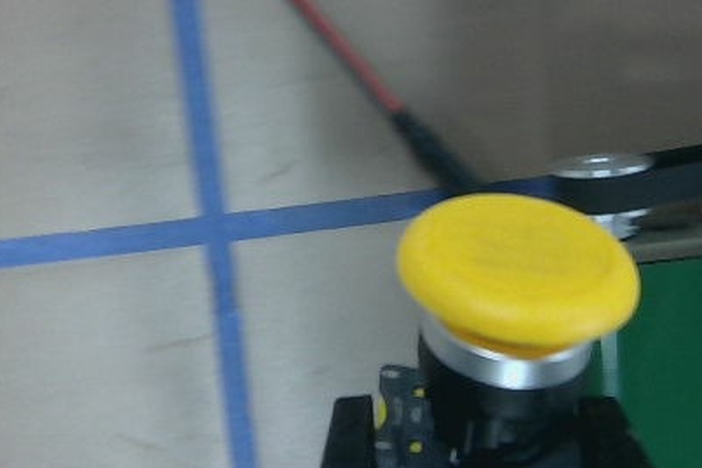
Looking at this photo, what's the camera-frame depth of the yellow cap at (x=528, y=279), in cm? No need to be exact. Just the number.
13
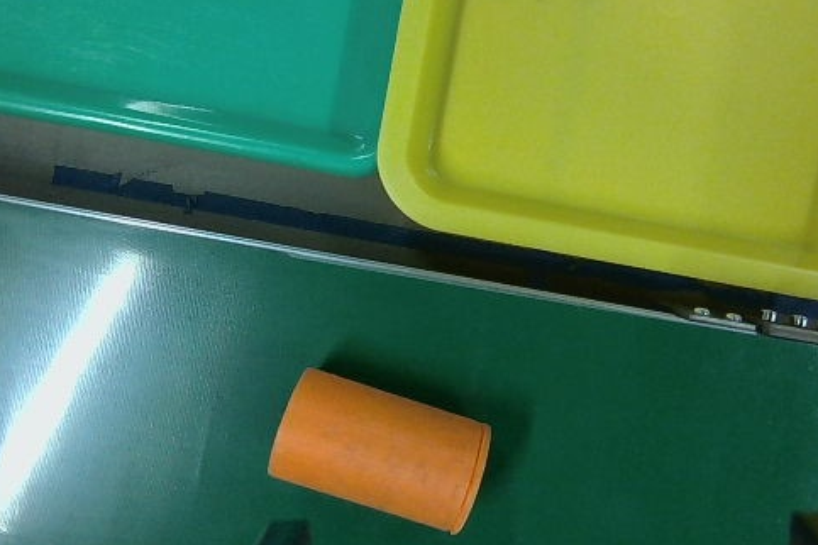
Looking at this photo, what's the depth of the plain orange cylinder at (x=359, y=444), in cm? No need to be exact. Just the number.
32
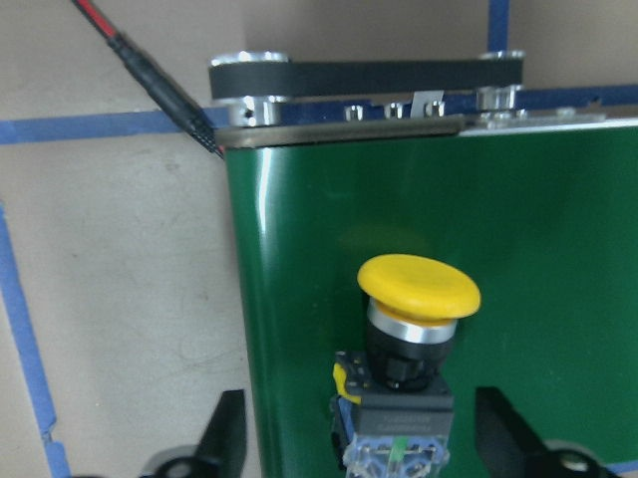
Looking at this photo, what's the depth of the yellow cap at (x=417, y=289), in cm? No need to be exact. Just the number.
15
